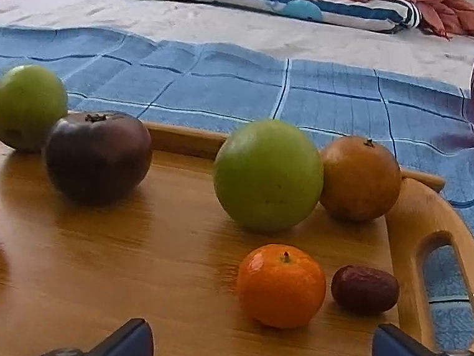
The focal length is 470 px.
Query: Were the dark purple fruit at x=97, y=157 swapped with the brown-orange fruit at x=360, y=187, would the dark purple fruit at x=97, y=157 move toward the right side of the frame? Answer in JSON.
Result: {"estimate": "yes"}
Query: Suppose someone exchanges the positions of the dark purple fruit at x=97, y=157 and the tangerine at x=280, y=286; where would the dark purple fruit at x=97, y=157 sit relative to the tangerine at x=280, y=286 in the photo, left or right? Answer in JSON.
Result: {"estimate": "right"}
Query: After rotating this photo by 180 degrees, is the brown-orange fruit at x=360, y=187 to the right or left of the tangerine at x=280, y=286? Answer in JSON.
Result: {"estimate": "left"}
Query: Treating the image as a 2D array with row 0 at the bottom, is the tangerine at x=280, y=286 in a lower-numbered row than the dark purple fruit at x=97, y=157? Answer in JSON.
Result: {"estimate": "yes"}
